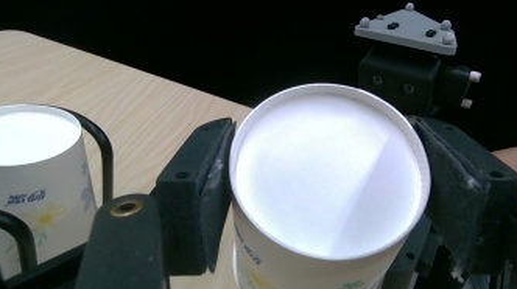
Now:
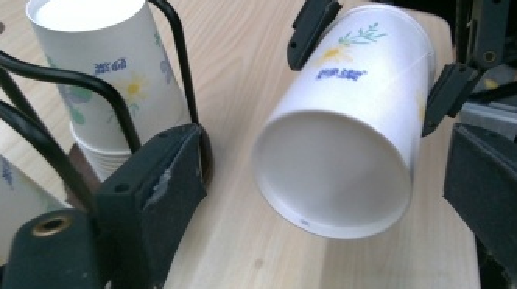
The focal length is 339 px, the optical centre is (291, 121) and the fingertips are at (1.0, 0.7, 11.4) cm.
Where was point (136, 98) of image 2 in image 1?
[46, 227]
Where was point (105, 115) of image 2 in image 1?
[4, 245]
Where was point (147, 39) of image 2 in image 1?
[74, 170]
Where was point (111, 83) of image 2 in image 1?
[21, 214]
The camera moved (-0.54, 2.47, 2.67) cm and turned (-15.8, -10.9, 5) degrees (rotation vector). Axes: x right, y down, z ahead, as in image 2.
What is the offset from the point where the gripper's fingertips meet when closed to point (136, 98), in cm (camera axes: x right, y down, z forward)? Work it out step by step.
Same point in image 1: (46, 227)
Lens distortion: small
Corrected for the turn = (46, 227) rotated by (15.8, 10.9, -5) degrees = (147, 140)
Disparity in y = 140 - 98 = 42 px
Pixels from centre = 140 - 121 = 19 px
Depth = (focal length * move down - pixels from centre * move ahead) / disparity = (339 * 2.47 - 19 * 2.67) / 42 = (837.33 - 50.73) / 42 = 786.6 / 42 = 18.7 cm
Right of the camera = (x - centre x) * depth / focal length = (136 - 291) * 18.7 / 339 = -8.6 cm
Down from the camera = (y - centre y) * depth / focal length = (98 - 121) * 18.7 / 339 = -1.3 cm
From the fingertips = (right, down, depth) - fingertips = (-8.6, -1.3, 18.7) - (1.0, 0.7, 11.4) = (-9.6, -2.0, 7.3) cm
If I closed now, would that point be between the fingertips? no
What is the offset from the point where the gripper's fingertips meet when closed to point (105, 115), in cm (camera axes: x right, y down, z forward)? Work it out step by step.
Same point in image 1: (4, 245)
Lens distortion: small
Corrected for the turn = (4, 245) rotated by (15.8, 10.9, -5) degrees = (119, 155)
Disparity in y = 155 - 115 = 40 px
Pixels from centre = 155 - 121 = 34 px
Depth = (focal length * move down - pixels from centre * move ahead) / disparity = (339 * 2.47 - 34 * 2.67) / 40 = (837.33 - 90.78) / 40 = 746.55 / 40 = 18.7 cm
Right of the camera = (x - centre x) * depth / focal length = (105 - 291) * 18.7 / 339 = -10.3 cm
Down from the camera = (y - centre y) * depth / focal length = (115 - 121) * 18.7 / 339 = -0.3 cm
From the fingertips = (right, down, depth) - fingertips = (-10.3, -0.3, 18.7) - (1.0, 0.7, 11.4) = (-11.3, -1.0, 7.3) cm
If I closed now, would that point be between the fingertips? no
